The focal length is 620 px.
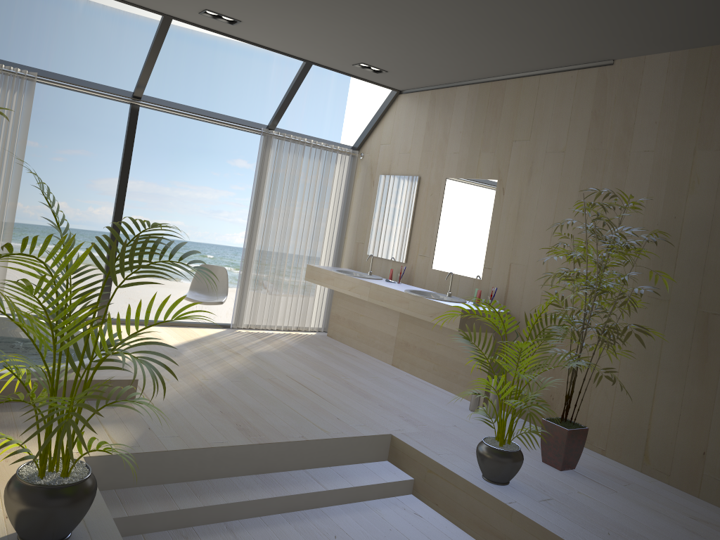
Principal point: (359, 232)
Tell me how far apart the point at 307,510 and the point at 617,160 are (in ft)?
10.1

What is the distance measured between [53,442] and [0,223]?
282cm

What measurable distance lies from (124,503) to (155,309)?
45.2 ft

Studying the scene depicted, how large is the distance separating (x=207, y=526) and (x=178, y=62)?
14556 millimetres

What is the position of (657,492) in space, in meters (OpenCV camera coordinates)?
(1.75, 1.53, 3.66)

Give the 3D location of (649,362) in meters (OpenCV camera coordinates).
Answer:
(1.87, 0.84, 4.03)

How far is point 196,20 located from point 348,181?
250 centimetres

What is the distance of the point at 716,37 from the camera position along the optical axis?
381cm

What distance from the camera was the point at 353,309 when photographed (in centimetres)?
659

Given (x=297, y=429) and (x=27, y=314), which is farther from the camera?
(x=297, y=429)

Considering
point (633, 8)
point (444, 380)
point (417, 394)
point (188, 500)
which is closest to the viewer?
point (188, 500)

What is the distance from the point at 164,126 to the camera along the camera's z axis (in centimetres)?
1578

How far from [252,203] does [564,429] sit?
12.5ft

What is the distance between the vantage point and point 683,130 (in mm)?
4033

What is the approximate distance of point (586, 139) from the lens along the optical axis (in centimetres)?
464

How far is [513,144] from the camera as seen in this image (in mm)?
5215

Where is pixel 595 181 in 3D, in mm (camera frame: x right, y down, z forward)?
(1713, -370, 4520)

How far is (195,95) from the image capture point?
52.5 ft

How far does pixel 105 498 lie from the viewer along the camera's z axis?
2.91 m

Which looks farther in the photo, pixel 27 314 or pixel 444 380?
pixel 444 380

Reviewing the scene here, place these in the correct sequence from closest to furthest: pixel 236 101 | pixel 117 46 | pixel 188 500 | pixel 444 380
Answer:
pixel 188 500 < pixel 444 380 < pixel 117 46 < pixel 236 101

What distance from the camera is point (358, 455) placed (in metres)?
3.81

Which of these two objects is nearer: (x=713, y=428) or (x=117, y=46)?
(x=713, y=428)
